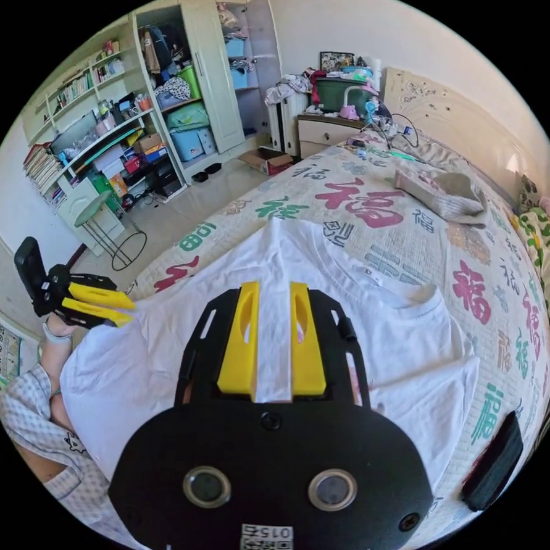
camera proximity the point at (283,285) vs the point at (296,160) - The point at (283,285).
camera-to-point at (201,299) distance - 281 millimetres.
distant one of the point at (334,165), the point at (298,262) - The point at (334,165).
camera depth of the point at (362,210) - 377 millimetres.
the point at (201,299) / the point at (362,210) distance - 405 millimetres.
the point at (229,340) z-depth - 74 millimetres.
